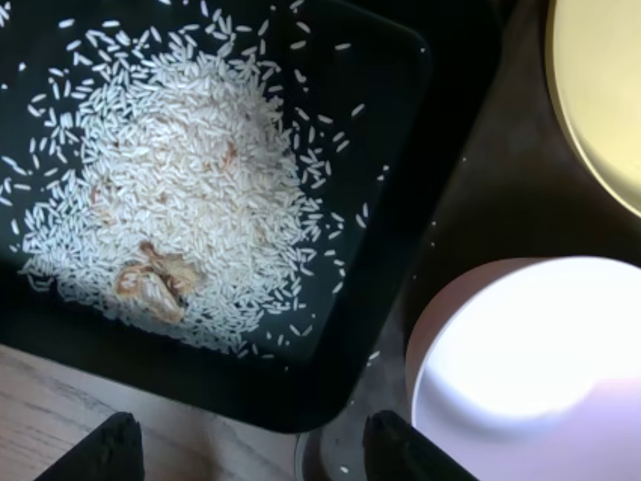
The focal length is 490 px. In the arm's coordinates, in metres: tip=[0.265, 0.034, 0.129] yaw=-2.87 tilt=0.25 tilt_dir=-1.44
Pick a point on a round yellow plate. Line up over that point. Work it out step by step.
Round yellow plate: at (635, 42)
Going straight down, the gripper lands at: (237, 275)
Offset right in the picture ≈ 0.169 m
Offset up in the picture ≈ 0.103 m
Picture right, in the arm's axes = (cos(yaw), sin(yaw)) = (cos(-2.87), sin(-2.87)) = (-0.963, -0.268)
Picture up, in the arm's axes = (-sin(yaw), cos(yaw)) = (0.268, -0.963)
Move = offset right * picture right + offset up * picture up = 0.169 * (-0.963, -0.268) + 0.103 * (0.268, -0.963) = (-0.135, -0.144) m
Target = tip + move = (0.265, 0.034) + (-0.135, -0.144) = (0.130, -0.110) m
Distance to move = sqrt((-0.135)^2 + (-0.144)^2) = 0.197 m
Lined up before the move (within 0.02 m)? 0.197 >= 0.02, so no
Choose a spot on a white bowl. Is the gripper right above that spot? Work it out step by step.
White bowl: at (555, 349)
Going straight down, the gripper lands at: (237, 275)
Offset right in the picture ≈ 0.159 m
Offset up in the picture ≈ -0.037 m
Picture right, in the arm's axes = (cos(yaw), sin(yaw)) = (cos(-2.87), sin(-2.87)) = (-0.963, -0.268)
Picture up, in the arm's axes = (-sin(yaw), cos(yaw)) = (0.268, -0.963)
Move = offset right * picture right + offset up * picture up = 0.159 * (-0.963, -0.268) + (-0.037) * (0.268, -0.963) = (-0.163, -0.007) m
Target = tip + move = (0.265, 0.034) + (-0.163, -0.007) = (0.102, 0.027) m
Distance to move = sqrt((-0.163)^2 + (-0.007)^2) = 0.163 m
Lined up (within 0.02 m)? 0.163 >= 0.02, so no
